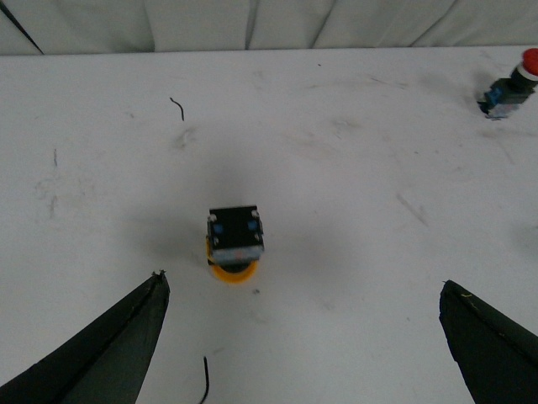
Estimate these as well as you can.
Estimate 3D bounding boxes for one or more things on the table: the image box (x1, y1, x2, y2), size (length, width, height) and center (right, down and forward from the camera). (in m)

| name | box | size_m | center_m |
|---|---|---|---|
| black cube with orange wheel | [206, 205, 264, 283] | [0.037, 0.031, 0.075] | [-0.026, 0.036, 0.251] |

